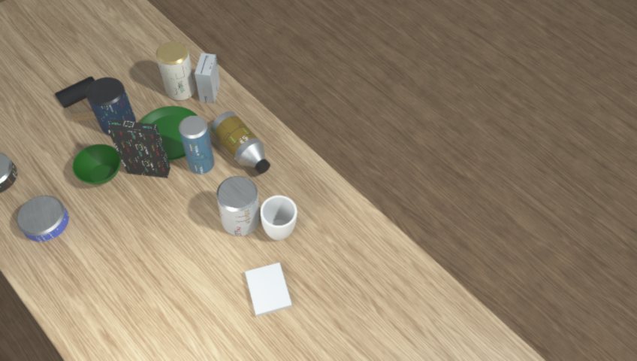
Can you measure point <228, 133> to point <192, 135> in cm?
11.1
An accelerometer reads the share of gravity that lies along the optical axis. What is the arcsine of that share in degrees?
59
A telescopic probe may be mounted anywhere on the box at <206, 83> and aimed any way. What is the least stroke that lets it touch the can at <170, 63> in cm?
1.7
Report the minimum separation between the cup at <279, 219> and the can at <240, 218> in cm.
0.8
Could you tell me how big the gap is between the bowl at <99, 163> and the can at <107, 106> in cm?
4.6
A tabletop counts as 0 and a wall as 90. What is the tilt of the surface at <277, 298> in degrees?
0
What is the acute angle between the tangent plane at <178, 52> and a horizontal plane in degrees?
0
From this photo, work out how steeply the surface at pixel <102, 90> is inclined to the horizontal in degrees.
0
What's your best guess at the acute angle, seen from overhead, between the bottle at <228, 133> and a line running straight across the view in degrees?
50
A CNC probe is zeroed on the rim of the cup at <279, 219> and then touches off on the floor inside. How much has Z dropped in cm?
7.3
